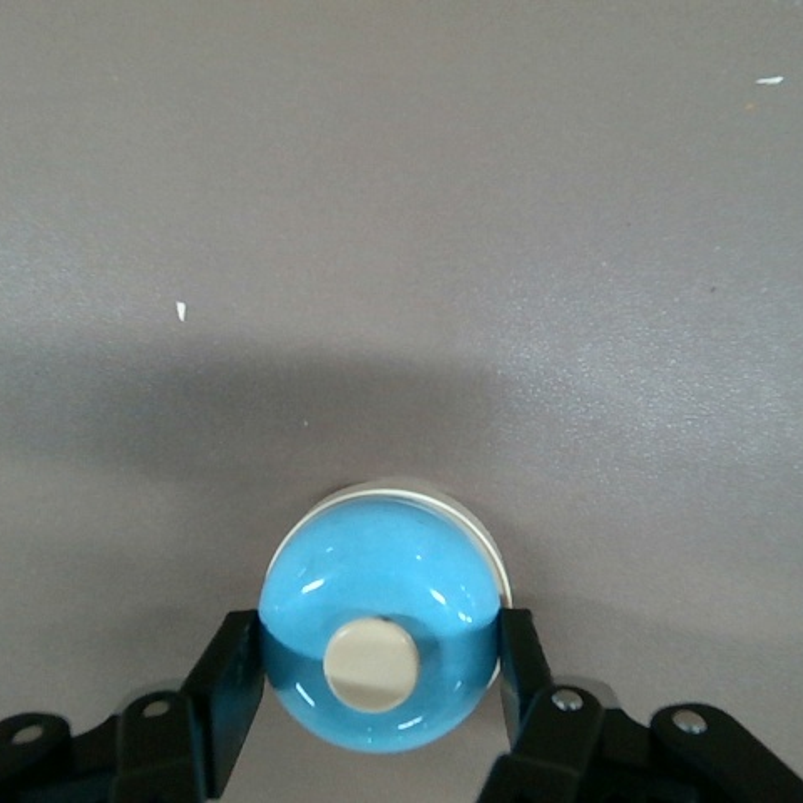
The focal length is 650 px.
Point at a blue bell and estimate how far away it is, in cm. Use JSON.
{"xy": [375, 646], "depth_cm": 12.8}
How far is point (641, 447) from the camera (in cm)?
16.8
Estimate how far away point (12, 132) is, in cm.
17.6
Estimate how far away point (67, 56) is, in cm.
17.5
